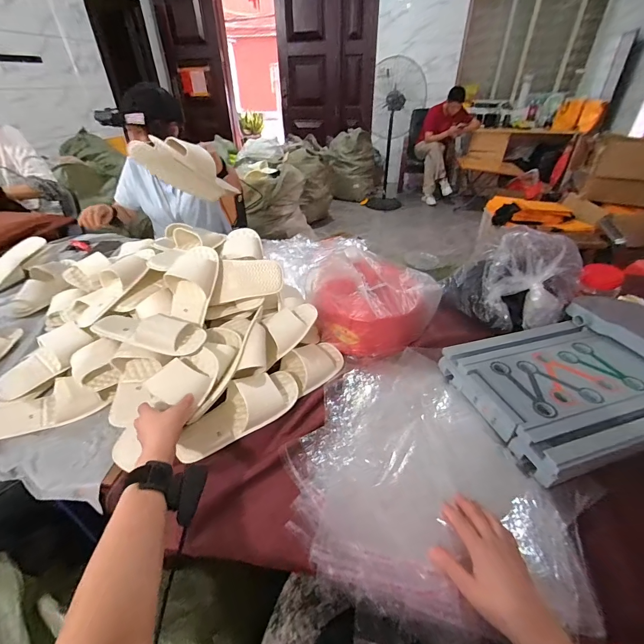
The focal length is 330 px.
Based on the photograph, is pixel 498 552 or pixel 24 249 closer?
pixel 498 552

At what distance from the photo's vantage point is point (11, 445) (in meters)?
0.604

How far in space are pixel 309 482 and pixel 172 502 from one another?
210 mm

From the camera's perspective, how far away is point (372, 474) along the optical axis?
0.534 metres

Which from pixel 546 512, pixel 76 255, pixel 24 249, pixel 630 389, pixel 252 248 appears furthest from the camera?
pixel 76 255

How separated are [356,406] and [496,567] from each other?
312 millimetres

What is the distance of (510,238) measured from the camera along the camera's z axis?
85.5cm

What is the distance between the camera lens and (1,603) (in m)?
0.490

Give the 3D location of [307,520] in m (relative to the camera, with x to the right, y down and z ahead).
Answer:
(-0.023, 0.300, 0.497)

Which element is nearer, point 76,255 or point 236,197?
point 76,255

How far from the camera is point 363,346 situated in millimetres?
791

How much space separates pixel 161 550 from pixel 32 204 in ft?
6.983

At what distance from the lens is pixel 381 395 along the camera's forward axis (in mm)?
662

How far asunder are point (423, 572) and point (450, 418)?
0.900ft

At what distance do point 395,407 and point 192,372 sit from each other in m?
0.404

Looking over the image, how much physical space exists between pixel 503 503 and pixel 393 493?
0.172 meters

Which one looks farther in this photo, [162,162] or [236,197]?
[236,197]

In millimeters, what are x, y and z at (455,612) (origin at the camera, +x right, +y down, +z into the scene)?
(163, 354, 401)

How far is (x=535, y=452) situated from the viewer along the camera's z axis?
54.9cm

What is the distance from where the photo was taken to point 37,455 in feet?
1.911

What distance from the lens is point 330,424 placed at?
2.033ft

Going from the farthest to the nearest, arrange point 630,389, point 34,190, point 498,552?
point 34,190
point 630,389
point 498,552

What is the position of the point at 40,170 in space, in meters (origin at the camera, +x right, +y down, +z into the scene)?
(-1.414, -0.760, 1.655)
